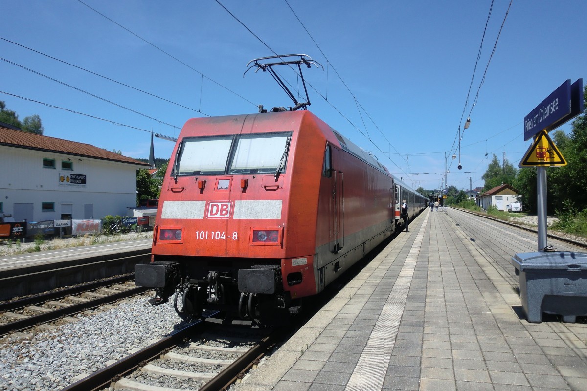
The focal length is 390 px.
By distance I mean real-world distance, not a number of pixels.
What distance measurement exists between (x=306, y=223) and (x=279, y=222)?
52 cm

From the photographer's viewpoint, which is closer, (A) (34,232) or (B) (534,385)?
(B) (534,385)

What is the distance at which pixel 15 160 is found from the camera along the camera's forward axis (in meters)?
26.1

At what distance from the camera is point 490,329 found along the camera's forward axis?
495cm

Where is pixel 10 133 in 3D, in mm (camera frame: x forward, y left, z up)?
(28234, 20415, 4456)

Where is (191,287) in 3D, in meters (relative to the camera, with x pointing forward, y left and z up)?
(5.62, 1.46, -1.32)

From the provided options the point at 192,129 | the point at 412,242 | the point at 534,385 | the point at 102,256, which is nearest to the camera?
the point at 534,385

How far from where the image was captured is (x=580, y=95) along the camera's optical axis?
4.89m

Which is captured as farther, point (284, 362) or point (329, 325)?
point (329, 325)

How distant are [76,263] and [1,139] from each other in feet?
64.0

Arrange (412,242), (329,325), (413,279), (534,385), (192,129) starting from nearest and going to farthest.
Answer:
1. (534,385)
2. (329,325)
3. (192,129)
4. (413,279)
5. (412,242)

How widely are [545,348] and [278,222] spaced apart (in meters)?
3.37

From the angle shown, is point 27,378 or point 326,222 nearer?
point 27,378

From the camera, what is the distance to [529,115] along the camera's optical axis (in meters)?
6.69

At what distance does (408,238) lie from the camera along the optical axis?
62.1 feet

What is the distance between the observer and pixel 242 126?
6316 millimetres

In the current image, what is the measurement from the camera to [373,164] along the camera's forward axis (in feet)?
42.3

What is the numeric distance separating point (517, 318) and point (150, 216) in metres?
29.4

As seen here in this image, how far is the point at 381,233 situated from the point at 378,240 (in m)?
0.98

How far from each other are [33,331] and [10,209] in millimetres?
23799

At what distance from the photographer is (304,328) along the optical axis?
5293 millimetres

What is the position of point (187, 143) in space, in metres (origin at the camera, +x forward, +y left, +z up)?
(6.51, 1.76, 0.86)

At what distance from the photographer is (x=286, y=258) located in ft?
16.9
